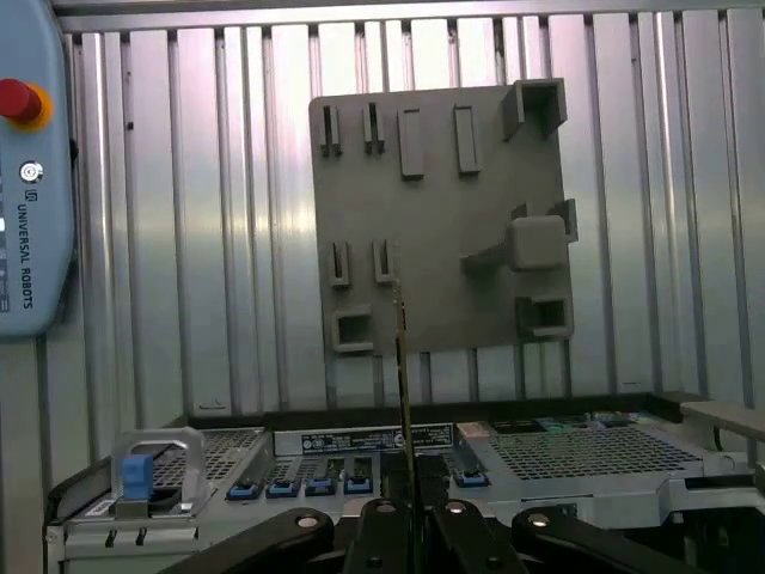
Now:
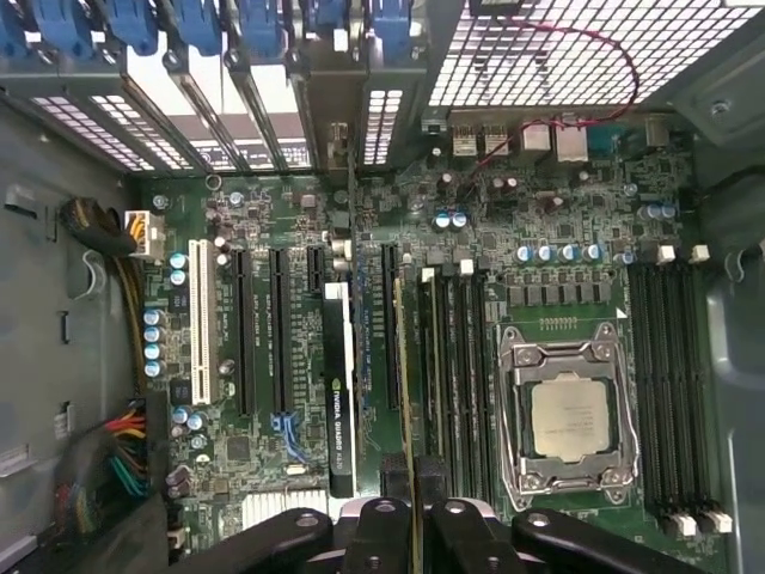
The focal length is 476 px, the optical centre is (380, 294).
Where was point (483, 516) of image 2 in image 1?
on the gripper
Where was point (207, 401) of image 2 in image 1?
out of view
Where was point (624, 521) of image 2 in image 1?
out of view
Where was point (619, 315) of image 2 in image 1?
hidden
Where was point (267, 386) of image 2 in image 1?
out of view
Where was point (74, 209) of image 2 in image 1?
hidden
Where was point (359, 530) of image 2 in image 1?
on the gripper
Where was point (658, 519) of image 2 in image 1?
out of view
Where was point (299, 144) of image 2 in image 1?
hidden
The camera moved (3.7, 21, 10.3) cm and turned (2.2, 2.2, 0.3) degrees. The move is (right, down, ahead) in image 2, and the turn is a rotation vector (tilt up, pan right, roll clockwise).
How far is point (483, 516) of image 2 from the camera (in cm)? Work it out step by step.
Match in image 1: it moves with the camera, so can't triangulate
Depth by eye ≈ 11.7 cm
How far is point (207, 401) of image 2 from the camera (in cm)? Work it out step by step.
Match in image 1: out of view, so can't triangulate
Depth by eye ≈ 24.2 cm
